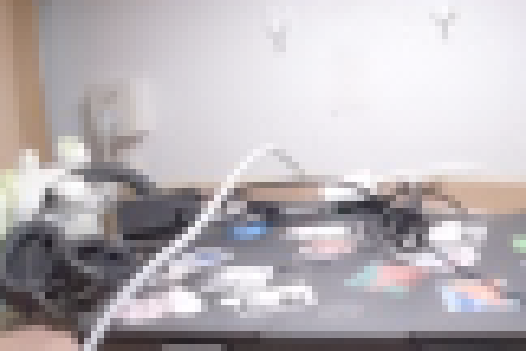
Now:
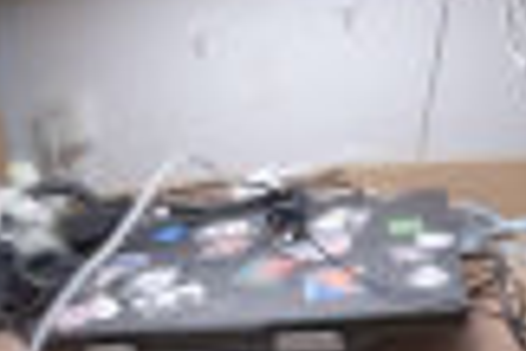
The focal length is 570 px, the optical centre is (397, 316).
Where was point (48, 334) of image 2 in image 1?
[109, 328]
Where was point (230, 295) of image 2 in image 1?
[349, 301]
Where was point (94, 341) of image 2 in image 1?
[173, 340]
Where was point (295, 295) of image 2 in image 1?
[433, 306]
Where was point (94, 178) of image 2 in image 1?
[149, 169]
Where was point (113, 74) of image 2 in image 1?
[179, 61]
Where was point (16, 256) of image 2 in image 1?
[60, 241]
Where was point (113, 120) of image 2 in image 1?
[174, 111]
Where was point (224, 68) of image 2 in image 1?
[304, 66]
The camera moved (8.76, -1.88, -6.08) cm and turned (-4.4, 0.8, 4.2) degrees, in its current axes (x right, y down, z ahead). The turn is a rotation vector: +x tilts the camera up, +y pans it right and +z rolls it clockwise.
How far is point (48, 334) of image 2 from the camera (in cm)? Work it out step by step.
In image 1: (109, 328)
Lens distortion: too large to triangulate
Estimated depth ≈ 38.8 cm
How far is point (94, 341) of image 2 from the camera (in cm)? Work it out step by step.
In image 1: (173, 340)
Lens distortion: too large to triangulate
Estimated depth ≈ 38.4 cm
